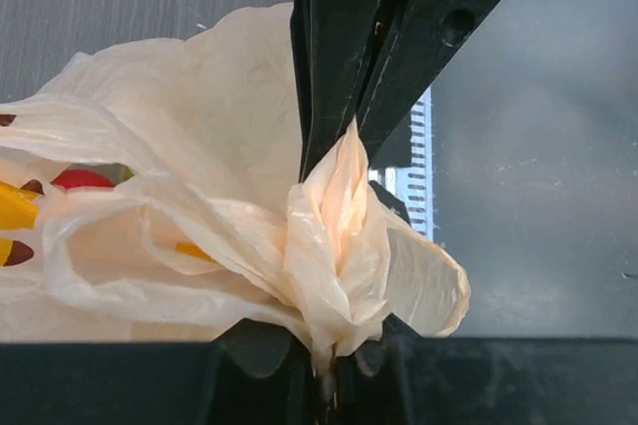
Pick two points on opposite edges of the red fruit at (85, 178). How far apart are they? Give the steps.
Physical size ≈ 1.4 cm
Edge pixels: (51, 181), (107, 177)
Size in the image = √((107 - 51)² + (181 - 177)²) = 56 px
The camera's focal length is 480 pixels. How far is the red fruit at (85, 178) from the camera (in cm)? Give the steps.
Depth = focal length × physical size / size in the image = 480 × 1.4 / 56 = 12.0 cm
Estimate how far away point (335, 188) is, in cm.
12.4
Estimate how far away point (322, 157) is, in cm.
13.1
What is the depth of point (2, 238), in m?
0.129
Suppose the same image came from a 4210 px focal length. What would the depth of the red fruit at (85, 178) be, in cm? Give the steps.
Depth = focal length × physical size / size in the image = 4210 × 1.4 / 56 = 105.2 cm
